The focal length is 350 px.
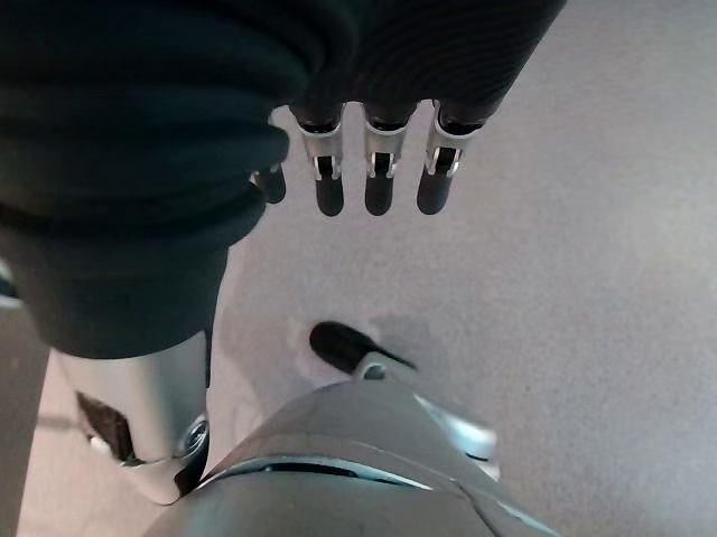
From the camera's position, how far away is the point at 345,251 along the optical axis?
629 millimetres

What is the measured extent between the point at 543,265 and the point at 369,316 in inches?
11.89

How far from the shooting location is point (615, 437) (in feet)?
1.781

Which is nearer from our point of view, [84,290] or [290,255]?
[84,290]

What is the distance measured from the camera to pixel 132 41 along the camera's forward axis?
0.046 metres

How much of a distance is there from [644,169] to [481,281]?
33.9 cm

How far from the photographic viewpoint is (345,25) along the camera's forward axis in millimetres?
63

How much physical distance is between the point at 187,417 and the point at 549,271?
0.628 metres

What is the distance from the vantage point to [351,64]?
0.255 feet

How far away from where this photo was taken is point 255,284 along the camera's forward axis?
632 mm

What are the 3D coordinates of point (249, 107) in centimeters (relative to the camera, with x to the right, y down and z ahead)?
(-1.6, -3.1, 6.2)

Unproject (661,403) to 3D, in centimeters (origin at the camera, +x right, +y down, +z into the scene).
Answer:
(49.0, 18.1, 54.4)

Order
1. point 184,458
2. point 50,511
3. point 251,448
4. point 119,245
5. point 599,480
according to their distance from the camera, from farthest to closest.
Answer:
point 50,511
point 599,480
point 251,448
point 184,458
point 119,245

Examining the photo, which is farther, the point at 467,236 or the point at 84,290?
the point at 467,236

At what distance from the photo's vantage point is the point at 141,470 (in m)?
0.106

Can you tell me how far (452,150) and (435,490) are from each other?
0.442ft

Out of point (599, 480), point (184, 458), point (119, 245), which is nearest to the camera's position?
point (119, 245)

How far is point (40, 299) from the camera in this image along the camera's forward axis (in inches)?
2.63

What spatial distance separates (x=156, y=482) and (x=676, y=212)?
79.8 centimetres

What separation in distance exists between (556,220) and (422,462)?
58.7cm

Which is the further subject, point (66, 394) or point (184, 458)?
point (66, 394)

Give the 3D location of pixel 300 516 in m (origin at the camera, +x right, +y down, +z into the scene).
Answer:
(-0.013, 0.071, 0.110)

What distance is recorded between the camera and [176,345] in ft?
0.272
